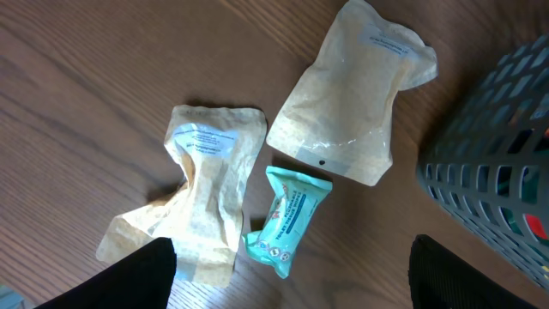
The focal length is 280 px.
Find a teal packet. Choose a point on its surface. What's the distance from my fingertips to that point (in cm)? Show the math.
Where the fingertips would meet: pixel (273, 253), depth ≈ 9.5 cm
Teal packet: pixel (271, 243), depth ≈ 32.3 cm
Forward = object depth − fingertip depth = 32.3 − 9.5 = 22.8 cm
Right of the fingertips ≈ -0.5 cm
Down from the fingertips ≈ 6.9 cm
Straight-line distance = √(forward² + right² + down²) = √(22.8² + (-0.5)² + 6.9²) = 23.8 cm
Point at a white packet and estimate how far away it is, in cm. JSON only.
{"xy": [376, 61], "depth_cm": 32.1}
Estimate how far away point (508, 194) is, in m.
0.20
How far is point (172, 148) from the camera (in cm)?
29.7
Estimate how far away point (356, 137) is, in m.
0.33
